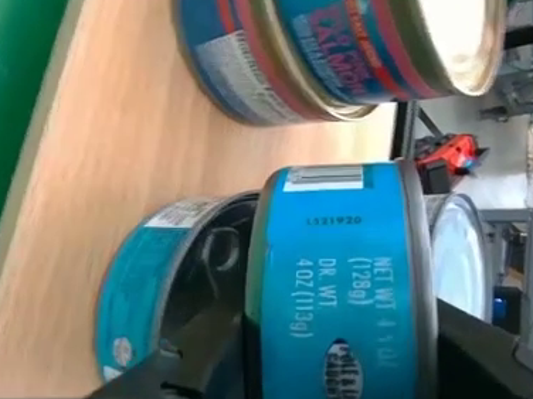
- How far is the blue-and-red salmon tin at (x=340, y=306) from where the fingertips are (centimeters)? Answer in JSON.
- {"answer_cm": 2.7}
